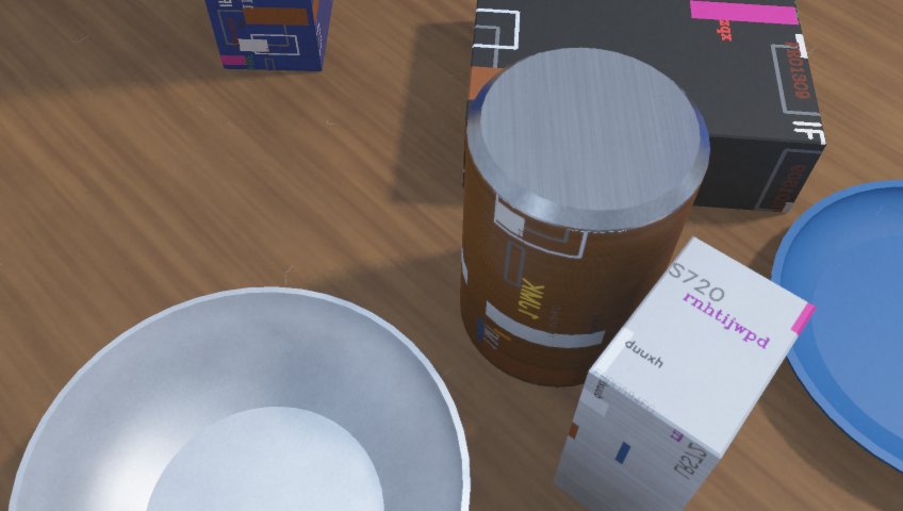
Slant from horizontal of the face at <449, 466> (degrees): 66 deg
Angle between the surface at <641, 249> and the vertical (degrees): 0 deg
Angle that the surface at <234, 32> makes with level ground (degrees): 90 deg
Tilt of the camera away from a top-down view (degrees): 34 deg
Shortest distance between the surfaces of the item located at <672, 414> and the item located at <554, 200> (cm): 0.5cm
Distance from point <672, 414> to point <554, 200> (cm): 6.6cm
